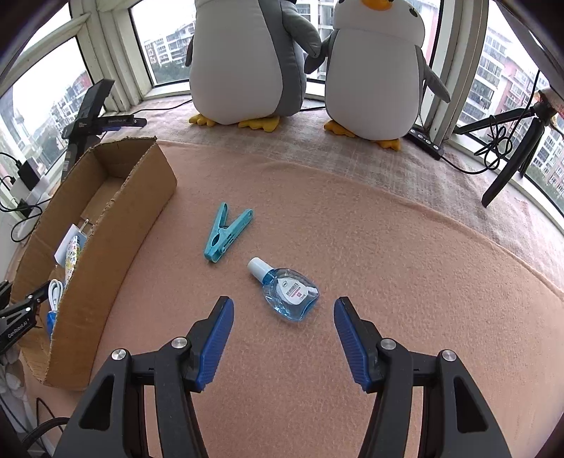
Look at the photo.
Okay, and how long is the little bottle at pixel 286,290?
5.6 centimetres

Does a 1 centimetre opening suffice to grasp the little bottle at pixel 286,290 across its width? (yes/no)
No

Of the cardboard box at pixel 116,169 and the teal clothespin at pixel 222,236, which lies nearer to the camera?
The teal clothespin

How far is the little bottle at pixel 286,290 from me, looking through this camera?
14.1 centimetres

